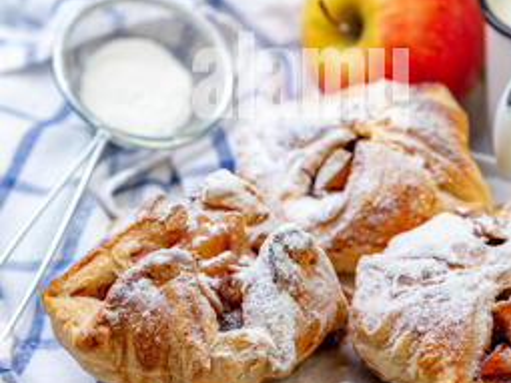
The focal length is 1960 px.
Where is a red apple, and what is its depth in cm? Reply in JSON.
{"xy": [393, 17], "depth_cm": 81.0}
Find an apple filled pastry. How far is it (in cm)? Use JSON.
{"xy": [199, 299], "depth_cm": 67.4}
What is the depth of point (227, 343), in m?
0.668
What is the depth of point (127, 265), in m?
0.688
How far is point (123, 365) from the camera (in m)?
0.671
